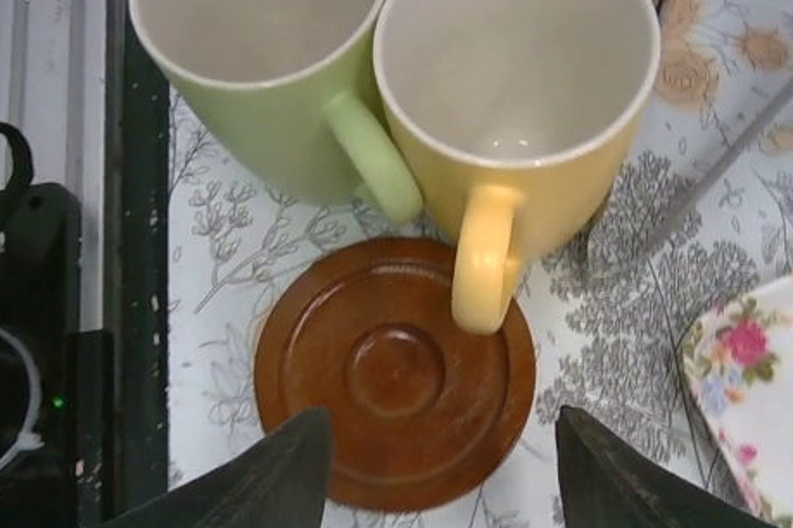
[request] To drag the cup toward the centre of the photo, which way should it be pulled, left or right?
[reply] left
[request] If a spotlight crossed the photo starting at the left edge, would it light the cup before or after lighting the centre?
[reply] after
